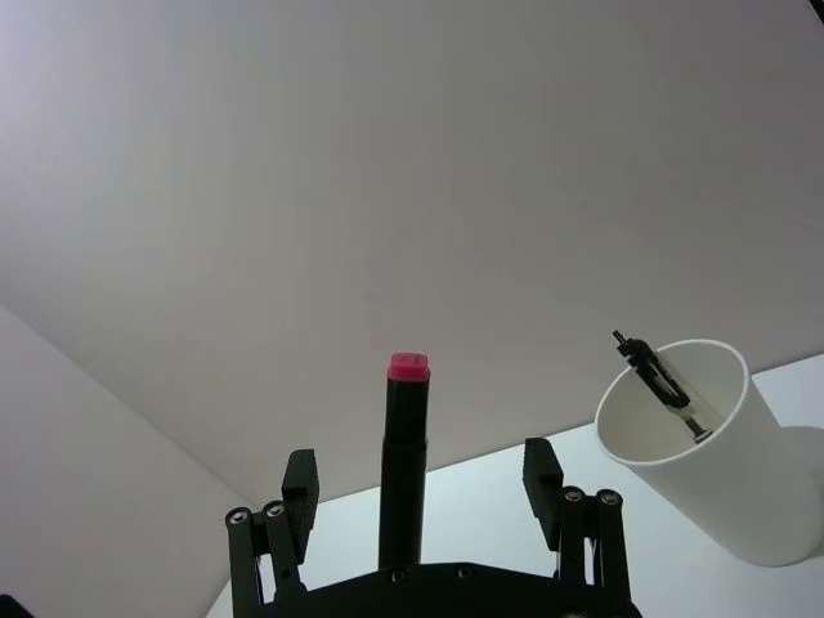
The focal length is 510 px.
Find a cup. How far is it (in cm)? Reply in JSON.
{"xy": [702, 451], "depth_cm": 23.9}
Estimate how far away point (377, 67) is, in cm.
34.1
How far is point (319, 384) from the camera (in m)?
0.610
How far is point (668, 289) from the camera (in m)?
0.375
